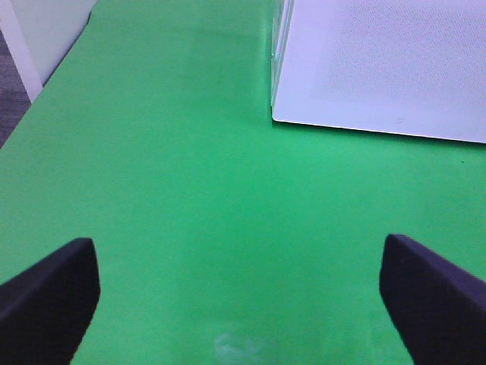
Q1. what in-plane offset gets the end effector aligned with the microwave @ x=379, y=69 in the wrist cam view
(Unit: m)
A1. Go 0.176 meters to the right and 0.018 meters up.

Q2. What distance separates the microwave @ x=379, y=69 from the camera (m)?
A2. The camera is 0.467 meters from the microwave @ x=379, y=69.

